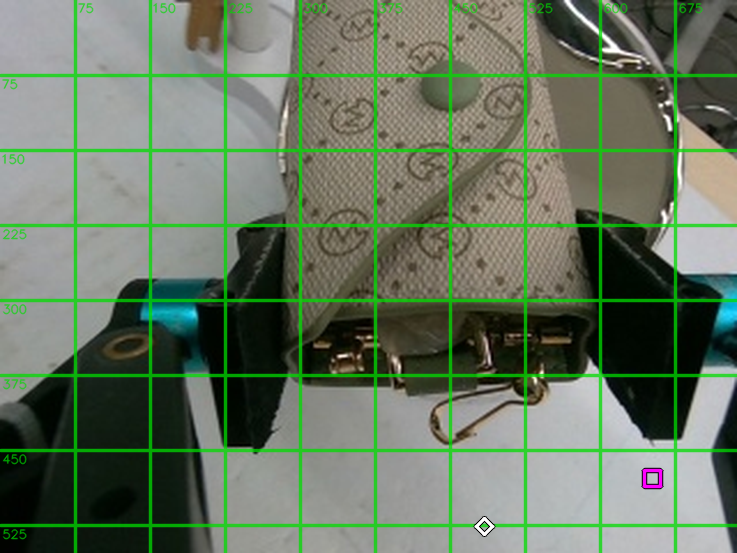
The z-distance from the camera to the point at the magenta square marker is 207 mm.
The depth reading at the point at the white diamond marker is 188 mm.
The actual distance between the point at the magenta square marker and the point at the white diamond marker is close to 80 mm.
